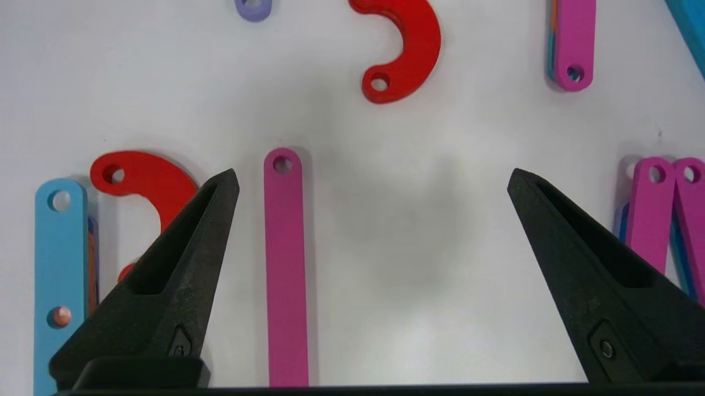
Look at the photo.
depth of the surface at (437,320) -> It's roughly 17.4 centimeters from the lens.
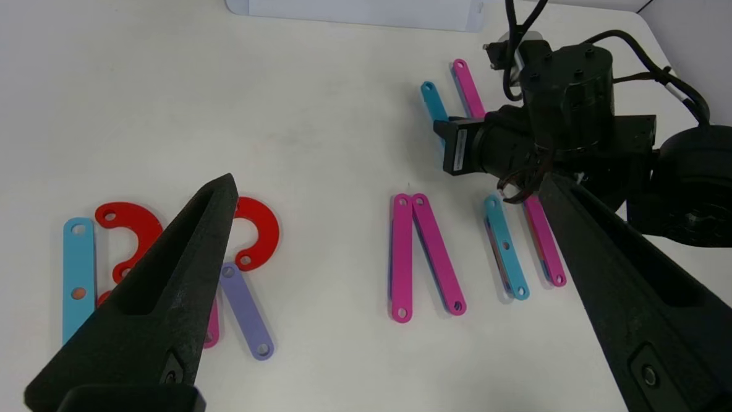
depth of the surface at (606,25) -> It's roughly 69.5 centimeters from the lens.
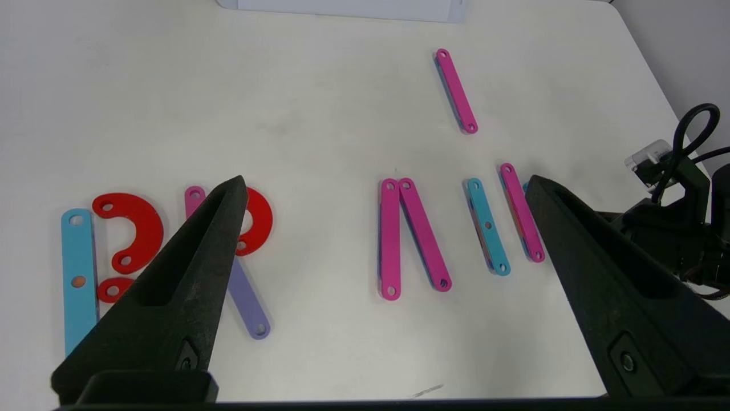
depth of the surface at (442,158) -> It's roughly 45.2 centimeters from the lens.
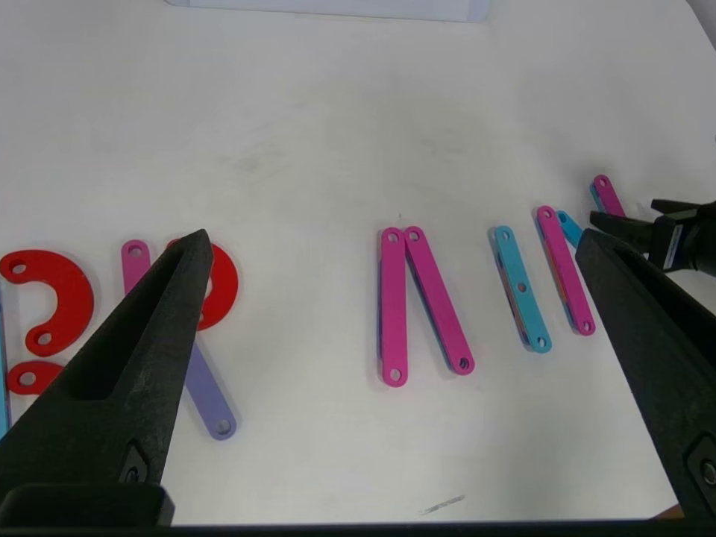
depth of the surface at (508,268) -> It's roughly 42.7 centimeters from the lens.
